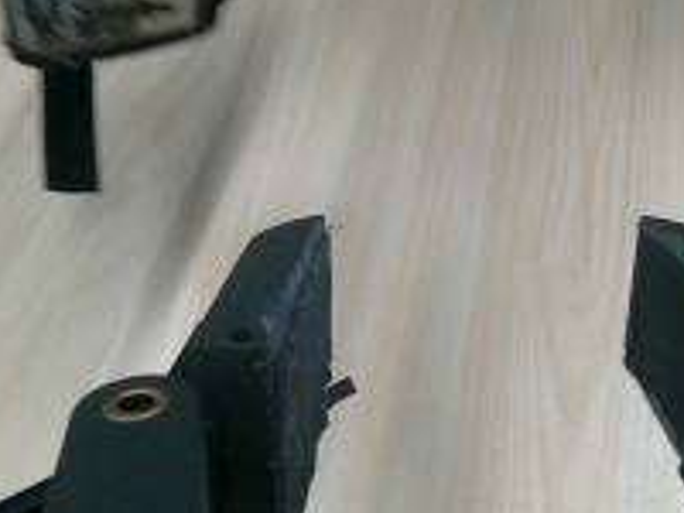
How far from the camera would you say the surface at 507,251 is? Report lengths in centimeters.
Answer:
26.6 cm.
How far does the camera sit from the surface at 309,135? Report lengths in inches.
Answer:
12.2 in.
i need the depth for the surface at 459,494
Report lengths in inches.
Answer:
8.8 in.
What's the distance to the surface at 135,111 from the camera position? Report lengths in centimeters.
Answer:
33.2 cm.
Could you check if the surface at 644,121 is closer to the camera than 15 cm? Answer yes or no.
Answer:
No.
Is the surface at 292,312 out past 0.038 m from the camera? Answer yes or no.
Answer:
Yes.
